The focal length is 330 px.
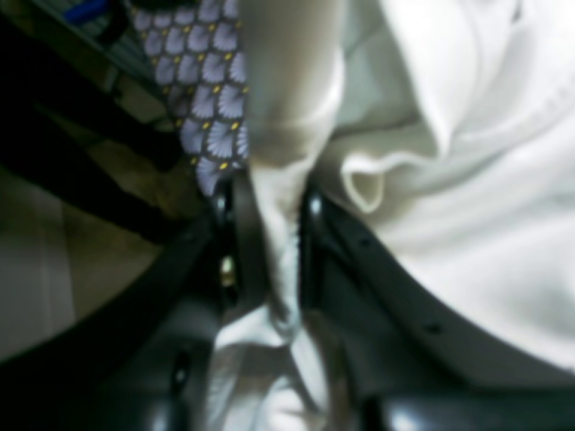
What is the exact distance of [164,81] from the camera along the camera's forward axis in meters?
0.269

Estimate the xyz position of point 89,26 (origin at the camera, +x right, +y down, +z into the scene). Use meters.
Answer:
(-0.315, -0.301, 0.509)

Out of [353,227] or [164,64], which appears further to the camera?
[164,64]

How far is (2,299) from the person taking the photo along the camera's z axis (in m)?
1.177

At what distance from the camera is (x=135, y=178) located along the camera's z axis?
1327mm

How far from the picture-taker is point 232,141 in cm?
22.4

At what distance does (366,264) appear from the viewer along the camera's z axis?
0.075 metres

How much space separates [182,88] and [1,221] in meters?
1.538

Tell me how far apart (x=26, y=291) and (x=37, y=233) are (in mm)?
282

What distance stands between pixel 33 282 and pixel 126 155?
0.638 m

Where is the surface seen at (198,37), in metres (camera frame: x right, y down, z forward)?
(-0.073, -0.146, 0.266)

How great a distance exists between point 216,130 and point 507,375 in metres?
0.219

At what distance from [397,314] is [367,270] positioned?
14 millimetres

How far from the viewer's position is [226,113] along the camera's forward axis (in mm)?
234

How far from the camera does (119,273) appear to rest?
4.220 ft

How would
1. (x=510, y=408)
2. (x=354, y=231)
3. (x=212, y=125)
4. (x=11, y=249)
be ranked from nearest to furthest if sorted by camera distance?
(x=510, y=408) < (x=354, y=231) < (x=212, y=125) < (x=11, y=249)

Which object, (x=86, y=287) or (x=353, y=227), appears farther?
(x=86, y=287)

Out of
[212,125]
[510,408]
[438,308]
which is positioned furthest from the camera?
[212,125]

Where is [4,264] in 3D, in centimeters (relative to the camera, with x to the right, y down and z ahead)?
(-111.2, 19.2, 124.7)

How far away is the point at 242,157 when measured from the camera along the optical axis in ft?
0.711

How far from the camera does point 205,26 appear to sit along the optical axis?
266 millimetres

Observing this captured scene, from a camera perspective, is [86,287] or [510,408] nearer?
[510,408]
